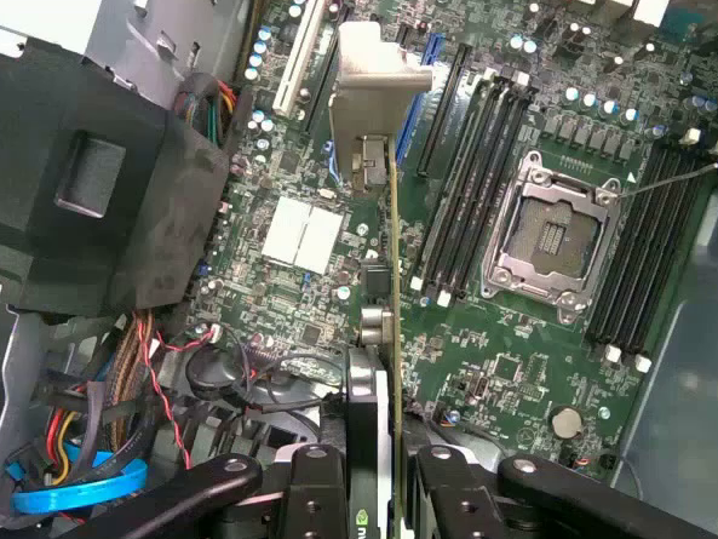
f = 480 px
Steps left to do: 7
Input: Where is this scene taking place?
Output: Inside an open computer case
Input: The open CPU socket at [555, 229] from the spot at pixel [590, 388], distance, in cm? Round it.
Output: 12 cm
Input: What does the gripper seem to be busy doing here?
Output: It seems to be holding an expansion card to install it in or remove it from the computer.
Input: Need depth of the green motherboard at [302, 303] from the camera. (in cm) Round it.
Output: 35 cm
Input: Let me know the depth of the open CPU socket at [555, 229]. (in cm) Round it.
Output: 36 cm
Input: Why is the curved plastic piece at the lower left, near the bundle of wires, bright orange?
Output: That curved piece is actually bright blue, not orange.
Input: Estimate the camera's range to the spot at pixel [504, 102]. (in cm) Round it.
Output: 36 cm
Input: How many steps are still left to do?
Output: 7 steps
